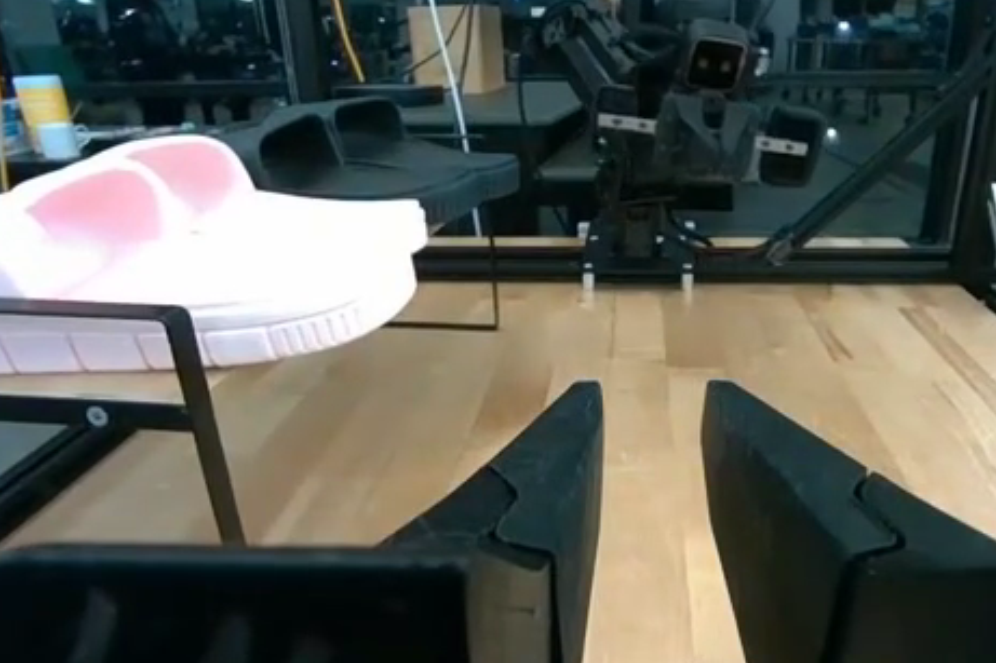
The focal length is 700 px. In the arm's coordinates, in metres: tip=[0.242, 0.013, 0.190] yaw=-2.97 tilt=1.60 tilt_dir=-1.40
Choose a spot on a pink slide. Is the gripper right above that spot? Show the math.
Pink slide: at (152, 249)
Where the gripper would land: below the picture
Error right in the picture: about -0.211 m
Error up in the picture: about 0.209 m
Picture right, in the arm's axes = (cos(yaw), sin(yaw)) = (cos(-2.97), sin(-2.97)) = (-0.985, -0.171)
Picture up, in the arm's axes = (-sin(yaw), cos(yaw)) = (0.171, -0.985)
Move = error right * picture right + error up * picture up = -0.211 * (-0.985, -0.171) + 0.209 * (0.171, -0.985) = (0.244, -0.170) m
Target = tip + move = (0.242, 0.013) + (0.244, -0.170) = (0.486, -0.157) m
Distance to move = sqrt(0.244^2 + (-0.170)^2) = 0.297 m
Lined up (within 0.02 m)? 0.297 >= 0.02, so no
